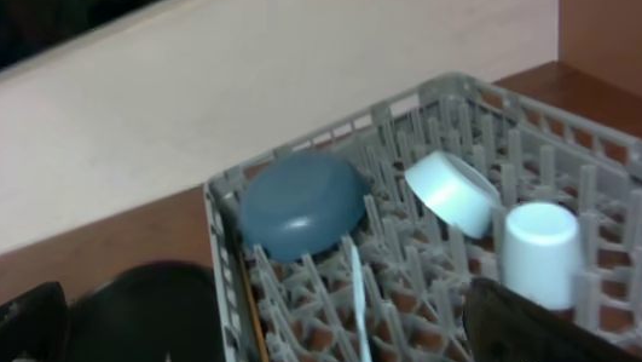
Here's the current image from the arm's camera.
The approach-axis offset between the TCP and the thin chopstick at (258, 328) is 0.30 meters.
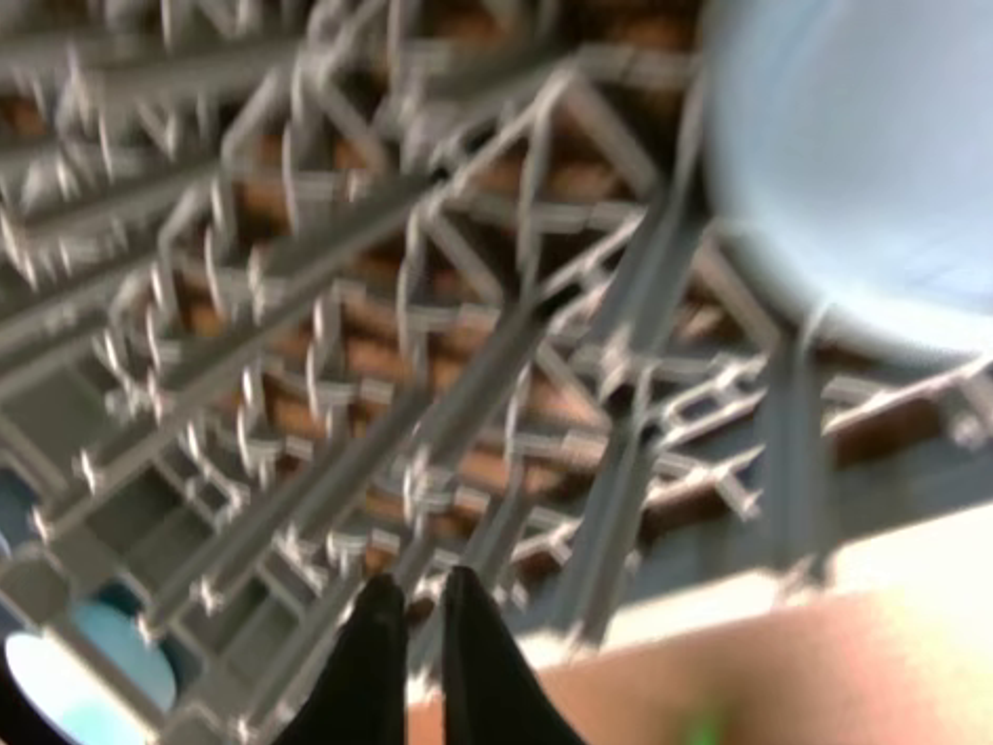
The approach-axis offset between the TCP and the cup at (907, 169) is 0.07 meters.
